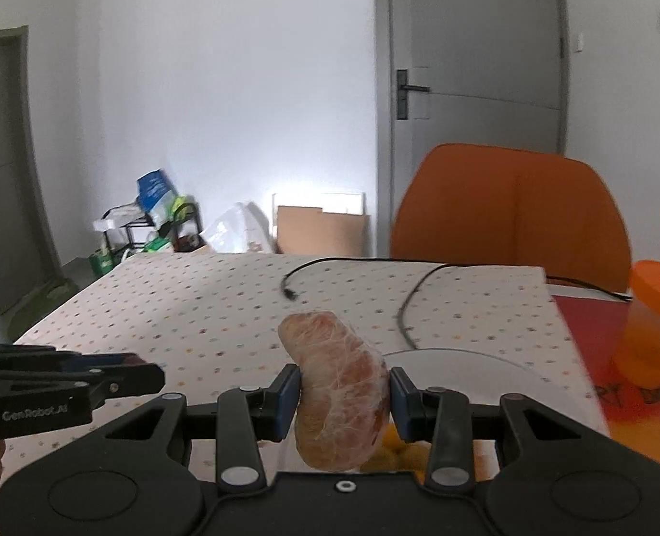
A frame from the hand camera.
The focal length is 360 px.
**Compute the depth of pixel (206,164) in camera coordinates.
(A) 0.396 m
(B) 1.820 m
(C) 0.659 m
(D) 1.095 m**
B

**how far away is pixel (572,234) from the camera in this shot
(A) 0.573 m
(B) 0.385 m**
A

**In this picture, how far from the camera is pixel (529,167)?
(A) 1.018 m
(B) 0.614 m**
B

**What's the distance from my viewpoint to pixel (628,416)?
(A) 0.390 m
(B) 0.219 m**
B

**distance pixel (557,298) and pixel (628,416)
(A) 0.211 m
(B) 0.105 m**
A

**Tell me whether pixel (557,298) is closer to the camera than pixel (640,234).
(A) Yes
(B) No**
A

**How far back from the lens is pixel (289,467)?
(A) 0.112 m
(B) 0.216 m
(C) 0.058 m
(D) 0.417 m**
B

